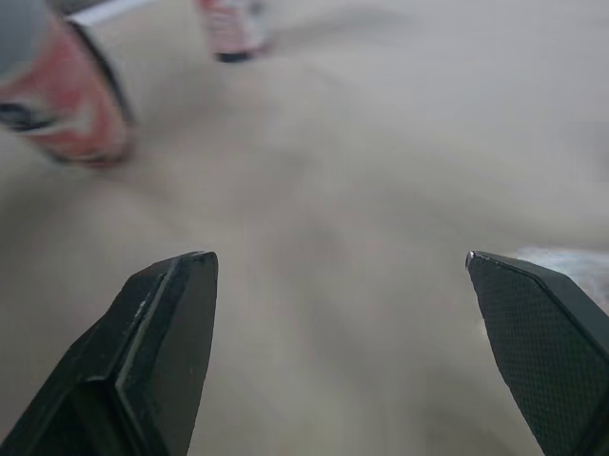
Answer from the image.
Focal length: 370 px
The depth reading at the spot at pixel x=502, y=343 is 3.3 inches.
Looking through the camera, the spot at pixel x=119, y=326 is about 2.4 inches away.
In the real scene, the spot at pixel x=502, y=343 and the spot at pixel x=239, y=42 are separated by 14.5 inches, point to point.
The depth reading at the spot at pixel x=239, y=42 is 14.4 inches.
